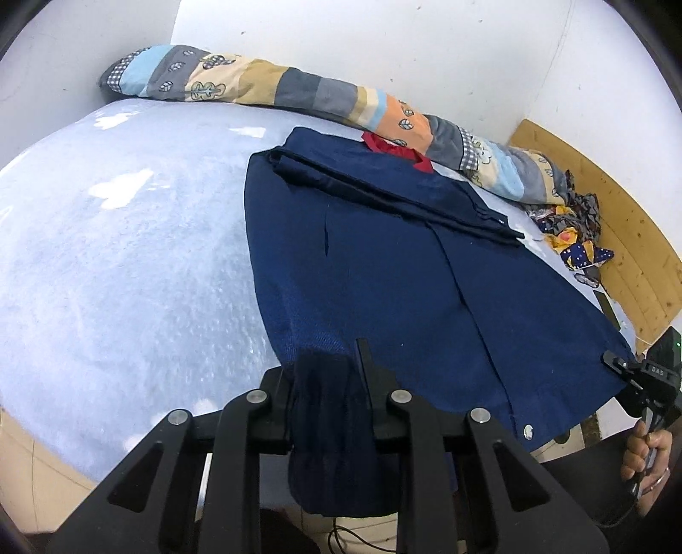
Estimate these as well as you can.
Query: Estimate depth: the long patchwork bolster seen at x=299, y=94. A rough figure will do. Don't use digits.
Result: Five hundred eighty-five millimetres
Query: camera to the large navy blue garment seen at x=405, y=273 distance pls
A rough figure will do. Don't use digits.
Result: Two hundred fifty millimetres
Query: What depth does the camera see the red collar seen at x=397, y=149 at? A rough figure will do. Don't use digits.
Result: Five hundred eighty millimetres
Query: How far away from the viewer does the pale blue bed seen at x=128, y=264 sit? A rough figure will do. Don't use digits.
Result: One hundred seventy-four millimetres
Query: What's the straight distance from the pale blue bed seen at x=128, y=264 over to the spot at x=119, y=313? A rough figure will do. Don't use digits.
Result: Forty-nine millimetres
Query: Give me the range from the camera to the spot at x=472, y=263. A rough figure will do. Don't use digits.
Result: Three hundred one millimetres
